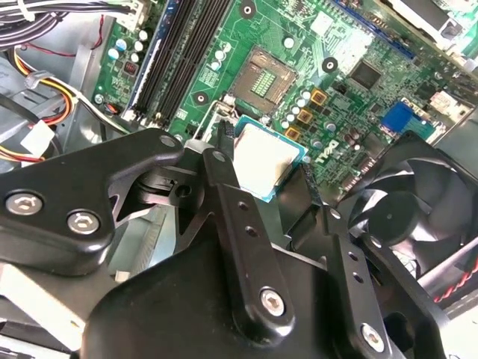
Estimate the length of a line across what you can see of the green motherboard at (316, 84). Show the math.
True size ~ 18.9 cm
Edge pixels: (209, 44), (444, 133)
Size in pixels = sqrt((444 - 209)**2 + (133 - 44)**2) = 251 px
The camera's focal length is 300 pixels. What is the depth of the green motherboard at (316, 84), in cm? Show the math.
Distance from the camera = focal length * true size / size in pixels = 300 * 18.9 / 251 = 22.6 cm
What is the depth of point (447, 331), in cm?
9.0
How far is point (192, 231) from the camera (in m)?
0.102
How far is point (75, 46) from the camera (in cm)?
23.7
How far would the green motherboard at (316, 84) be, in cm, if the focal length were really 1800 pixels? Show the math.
Distance from the camera = focal length * true size / size in pixels = 1800 * 18.9 / 251 = 135.5 cm
